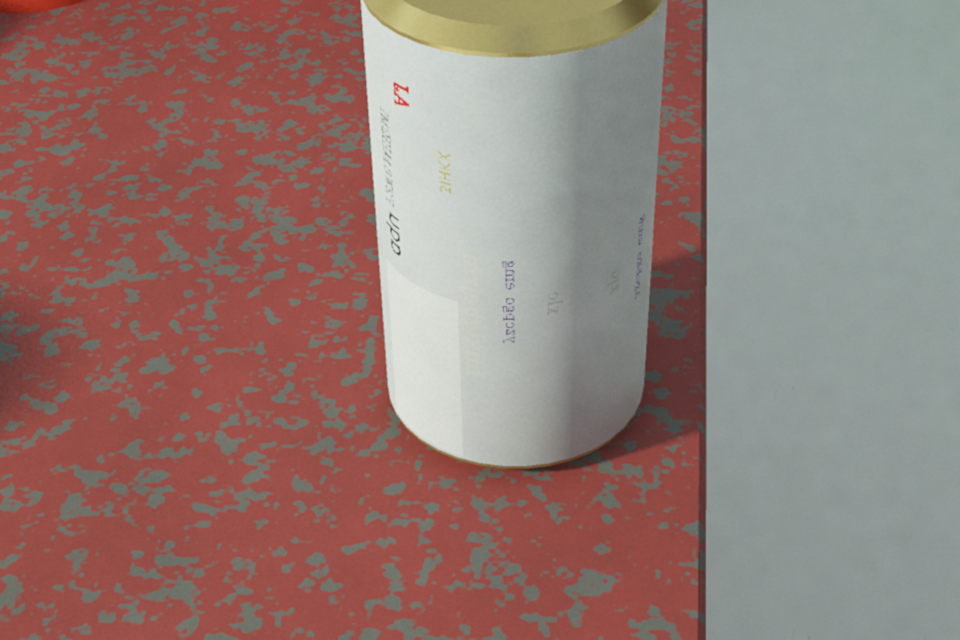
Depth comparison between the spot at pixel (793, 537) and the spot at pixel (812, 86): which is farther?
The spot at pixel (812, 86).
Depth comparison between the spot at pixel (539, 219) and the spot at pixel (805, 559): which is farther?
The spot at pixel (805, 559).
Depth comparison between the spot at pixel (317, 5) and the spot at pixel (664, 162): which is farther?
The spot at pixel (317, 5).
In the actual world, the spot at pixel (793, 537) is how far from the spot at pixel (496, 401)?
109.1 cm.
